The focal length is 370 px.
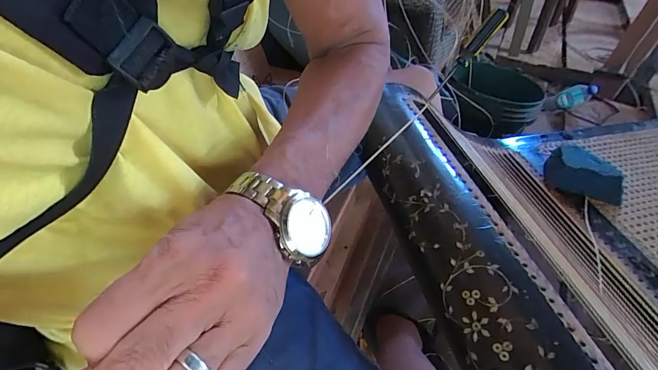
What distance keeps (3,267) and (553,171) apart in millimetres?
739

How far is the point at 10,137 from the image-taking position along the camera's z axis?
15.0 cm

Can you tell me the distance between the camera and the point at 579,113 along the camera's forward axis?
156.7cm

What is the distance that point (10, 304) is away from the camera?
24.0cm

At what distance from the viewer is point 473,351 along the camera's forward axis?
316 millimetres

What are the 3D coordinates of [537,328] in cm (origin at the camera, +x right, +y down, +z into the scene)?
(17.1, 11.8, 30.2)

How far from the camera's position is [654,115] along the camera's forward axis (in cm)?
149.8

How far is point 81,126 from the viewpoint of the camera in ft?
0.569

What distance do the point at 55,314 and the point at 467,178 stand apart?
0.412m

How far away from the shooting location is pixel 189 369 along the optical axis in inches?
6.12

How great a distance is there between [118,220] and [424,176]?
0.327 m

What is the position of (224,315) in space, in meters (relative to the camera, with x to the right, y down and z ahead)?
(-0.048, 0.060, 0.168)

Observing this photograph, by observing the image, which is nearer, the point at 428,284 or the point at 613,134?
the point at 428,284

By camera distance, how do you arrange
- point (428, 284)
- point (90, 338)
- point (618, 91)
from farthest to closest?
point (618, 91)
point (428, 284)
point (90, 338)

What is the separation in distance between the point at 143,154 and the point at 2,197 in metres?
0.068

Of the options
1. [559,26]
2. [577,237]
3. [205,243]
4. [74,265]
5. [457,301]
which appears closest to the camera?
[205,243]

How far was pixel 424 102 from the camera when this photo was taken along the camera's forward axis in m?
0.569

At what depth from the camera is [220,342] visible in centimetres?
16.7

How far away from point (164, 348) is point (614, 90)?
6.791 ft

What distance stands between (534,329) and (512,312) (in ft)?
0.068

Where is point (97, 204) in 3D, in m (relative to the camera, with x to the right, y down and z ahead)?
(-0.139, 0.011, 0.217)

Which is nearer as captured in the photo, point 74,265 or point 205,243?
point 205,243

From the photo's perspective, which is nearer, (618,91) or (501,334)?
(501,334)
